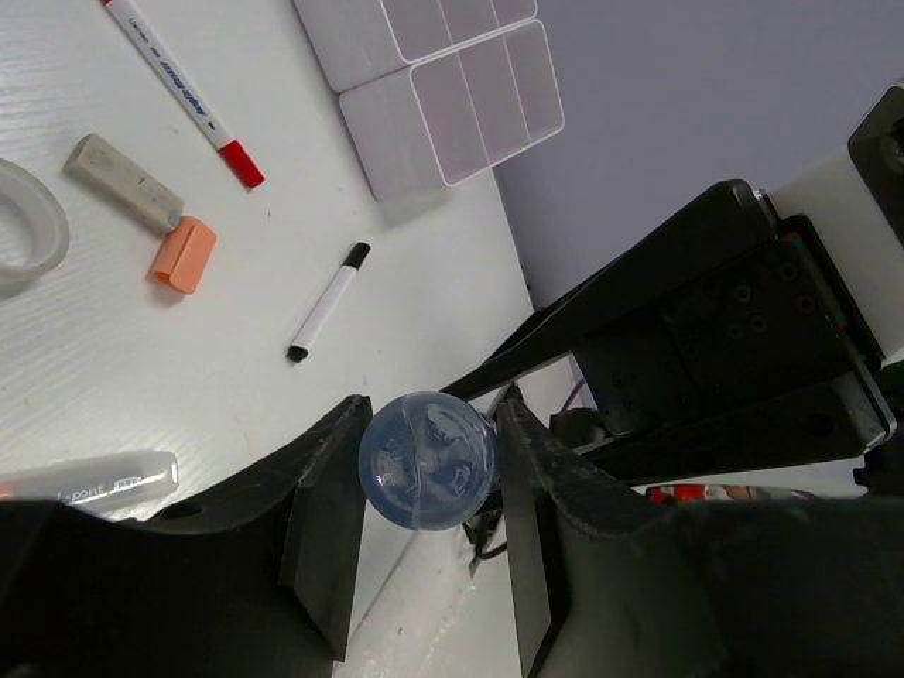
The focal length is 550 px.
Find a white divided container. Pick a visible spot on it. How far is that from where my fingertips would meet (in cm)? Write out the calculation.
Where the fingertips would meet: pixel (434, 406), depth ≈ 14.9 cm
White divided container: pixel (434, 123), depth ≈ 45.4 cm
Ahead = object depth - fingertip depth = 45.4 - 14.9 = 30.5 cm
Right of the fingertips ≈ -1.2 cm
Down from the fingertips ≈ -20.0 cm
Distance = sqrt(ahead^2 + right^2 + down^2) = sqrt(30.5^2 + (-1.2)^2 + (-20.0)^2) = 36.5 cm
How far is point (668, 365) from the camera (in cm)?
17.4
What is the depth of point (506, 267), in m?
0.705
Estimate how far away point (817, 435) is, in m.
0.145
